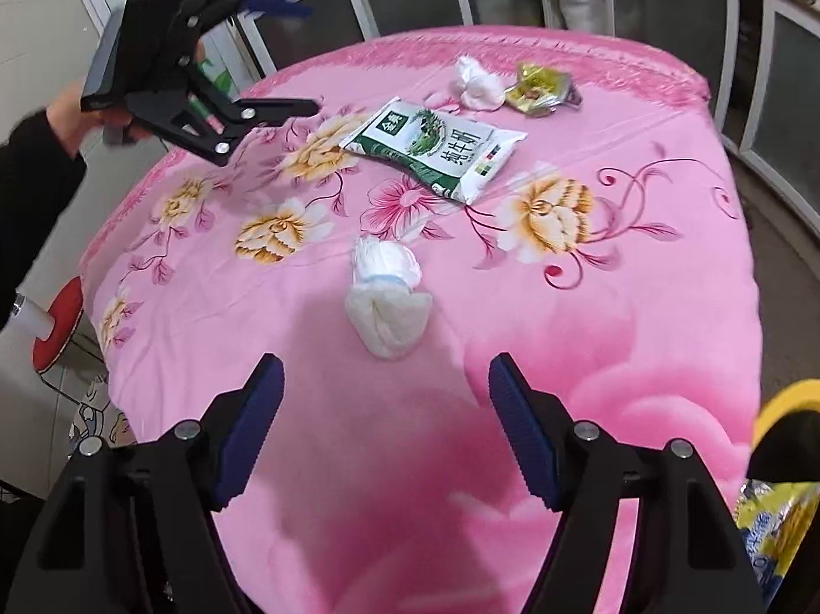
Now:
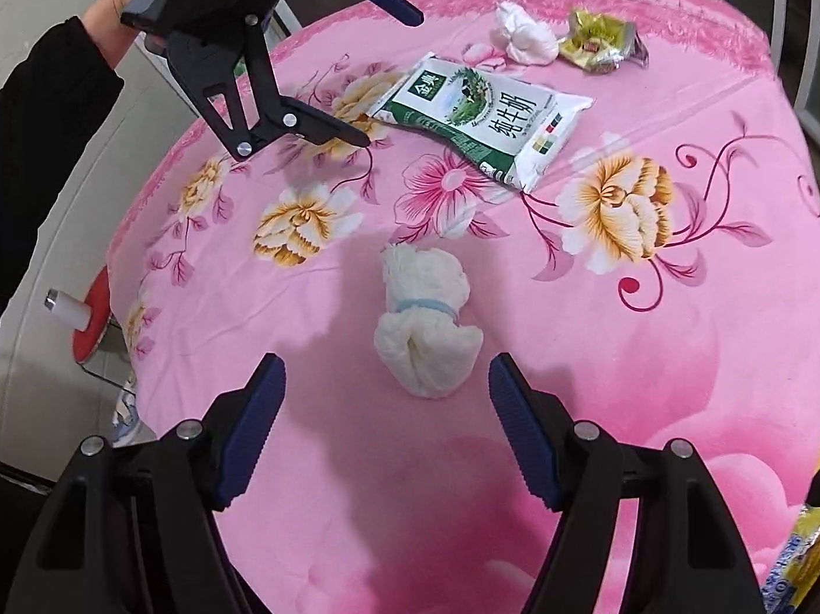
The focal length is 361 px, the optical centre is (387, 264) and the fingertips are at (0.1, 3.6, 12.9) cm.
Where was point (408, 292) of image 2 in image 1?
[372, 270]
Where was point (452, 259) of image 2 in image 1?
[408, 251]
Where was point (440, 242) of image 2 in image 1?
[397, 244]
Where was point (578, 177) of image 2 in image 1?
[512, 195]
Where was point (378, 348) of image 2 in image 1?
[347, 308]
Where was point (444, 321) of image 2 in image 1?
[402, 290]
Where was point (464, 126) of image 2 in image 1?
[421, 156]
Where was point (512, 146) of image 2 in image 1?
[458, 170]
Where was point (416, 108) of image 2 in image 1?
[382, 141]
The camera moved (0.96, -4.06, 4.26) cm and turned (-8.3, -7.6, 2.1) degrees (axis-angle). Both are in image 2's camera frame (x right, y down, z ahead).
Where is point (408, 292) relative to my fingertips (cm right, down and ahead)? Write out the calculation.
In image 1: (372, 270)
Lens distortion: small
Corrected for the turn = (372, 270) rotated by (8.3, 7.6, -2.1) degrees = (419, 217)
Shift in y = 217 - 292 = -75 px
Pixels from centre = 217 - 264 = -47 px
Depth = (focal length * move down - pixels from centre * move ahead) / shift = (361 * (-4.06) - (-47) * 4.26) / (-75) = (-1465.66 - (-200.22)) / (-75) = -1265.44 / (-75) = 16.9 cm
Right of the camera = (x - centre x) * depth / focal length = (408 - 387) * 16.9 / 361 = 1.0 cm
Down from the camera = (y - centre y) * depth / focal length = (292 - 264) * 16.9 / 361 = 1.3 cm
From the fingertips = (right, down, depth) - fingertips = (1.0, 1.3, 16.9) - (0.1, 3.6, 12.9) = (0.9, -2.3, 4.0) cm
Between the fingers? no
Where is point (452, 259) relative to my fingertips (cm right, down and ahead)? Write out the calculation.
In image 1: (408, 251)
Lens distortion: small
Corrected for the turn = (408, 251) rotated by (8.3, 7.6, -2.1) degrees = (456, 196)
Shift in y = 196 - 259 = -63 px
Pixels from centre = 196 - 264 = -68 px
Depth = (focal length * move down - pixels from centre * move ahead) / shift = (361 * (-4.06) - (-68) * 4.26) / (-63) = (-1465.66 - (-289.68)) / (-63) = -1175.98 / (-63) = 18.7 cm
Right of the camera = (x - centre x) * depth / focal length = (452 - 387) * 18.7 / 361 = 3.4 cm
Down from the camera = (y - centre y) * depth / focal length = (259 - 264) * 18.7 / 361 = -0.3 cm
From the fingertips = (right, down, depth) - fingertips = (3.4, -0.3, 18.7) - (0.1, 3.6, 12.9) = (3.3, -3.9, 5.8) cm
Between the fingers? no
